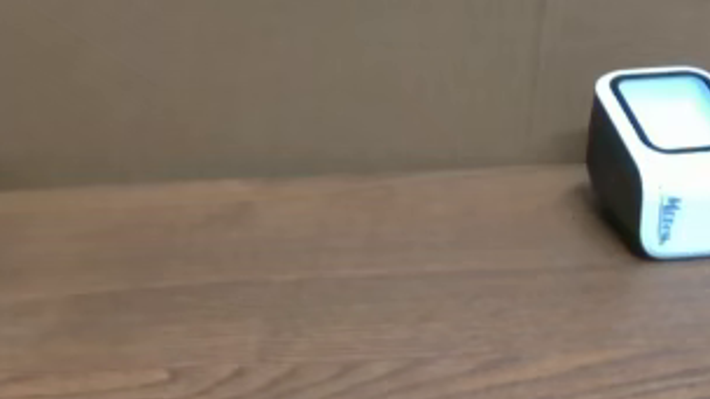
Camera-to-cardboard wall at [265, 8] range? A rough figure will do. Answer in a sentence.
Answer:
From the viewpoint of this photo, the cardboard wall at [265, 8] is 23 inches away.
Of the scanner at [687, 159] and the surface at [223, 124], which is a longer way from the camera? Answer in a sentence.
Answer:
Of the scanner at [687, 159] and the surface at [223, 124], the one farther from the camera is the surface at [223, 124].
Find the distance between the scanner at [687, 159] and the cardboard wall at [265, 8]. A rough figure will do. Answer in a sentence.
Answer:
As the crow flies, the scanner at [687, 159] to the cardboard wall at [265, 8] is 12 inches.
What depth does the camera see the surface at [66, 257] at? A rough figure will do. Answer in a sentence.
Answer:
From where the picture was taken, the surface at [66, 257] is about 20 inches away.
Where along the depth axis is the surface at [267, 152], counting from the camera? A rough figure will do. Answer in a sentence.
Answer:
The surface at [267, 152] lies at roughly 25 inches from the camera.
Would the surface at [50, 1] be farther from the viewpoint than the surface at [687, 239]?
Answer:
yes
